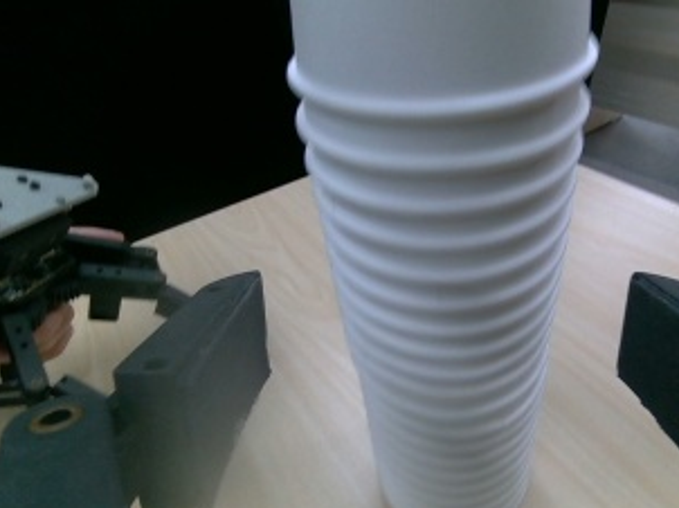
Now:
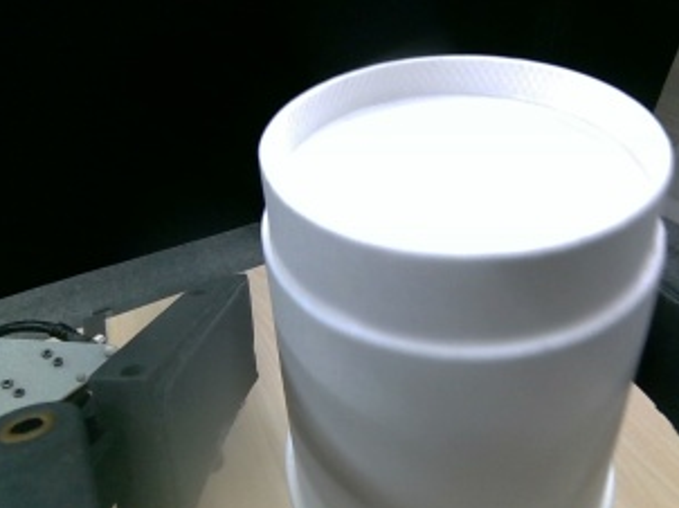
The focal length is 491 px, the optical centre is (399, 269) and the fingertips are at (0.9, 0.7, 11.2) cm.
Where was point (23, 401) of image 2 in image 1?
[2, 212]
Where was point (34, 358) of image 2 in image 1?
[11, 183]
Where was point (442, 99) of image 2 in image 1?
out of view
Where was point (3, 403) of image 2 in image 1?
out of view
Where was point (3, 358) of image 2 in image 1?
out of view
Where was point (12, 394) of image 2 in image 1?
out of view
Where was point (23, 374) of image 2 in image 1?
[0, 191]
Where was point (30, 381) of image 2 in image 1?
[7, 197]
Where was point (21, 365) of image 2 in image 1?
out of view
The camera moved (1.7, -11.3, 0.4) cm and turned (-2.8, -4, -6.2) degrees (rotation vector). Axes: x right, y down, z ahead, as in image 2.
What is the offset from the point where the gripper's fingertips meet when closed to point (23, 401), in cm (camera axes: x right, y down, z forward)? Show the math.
Same point in image 1: (2, 212)
Lens distortion: small
With the camera's turn undone = (2, 212) rotated by (2.8, 4, 6.2) degrees = (62, 152)
Shift in y = 152 - 401 = -249 px
Pixels from centre = 152 - 269 = -117 px
Depth = (focal length · move down - pixels from centre · move ahead) / shift = (491 · (-11.3) - (-117) · 0.4) / (-249) = (-5548.3 - (-46.8)) / (-249) = -5501.5 / (-249) = 22.1 cm
Right of the camera ≈ -17.1 cm
Down from the camera ≈ 6.0 cm
From the fingertips = (right, down, depth) - fingertips = (-17.1, 6.0, 22.1) - (0.9, 0.7, 11.2) = (-18.0, 5.3, 10.9) cm
Would closing now pinch that exact spot? no
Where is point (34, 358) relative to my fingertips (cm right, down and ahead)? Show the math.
Same point in image 1: (11, 183)
Lens distortion: small
With the camera's turn undone = (11, 183) rotated by (2.8, 4, 6.2) degrees = (72, 125)
Shift in y = 125 - 358 = -233 px
Pixels from centre = 125 - 269 = -144 px
Depth = (focal length · move down - pixels from centre · move ahead) / shift = (491 · (-11.3) - (-144) · 0.4) / (-233) = (-5548.3 - (-57.6)) / (-233) = -5490.7 / (-233) = 23.6 cm
Right of the camera ≈ -17.7 cm
Down from the camera ≈ 4.4 cm
From the fingertips = (right, down, depth) - fingertips = (-17.7, 4.4, 23.6) - (0.9, 0.7, 11.2) = (-18.6, 3.7, 12.4) cm
Would closing now pinch that exact spot? no
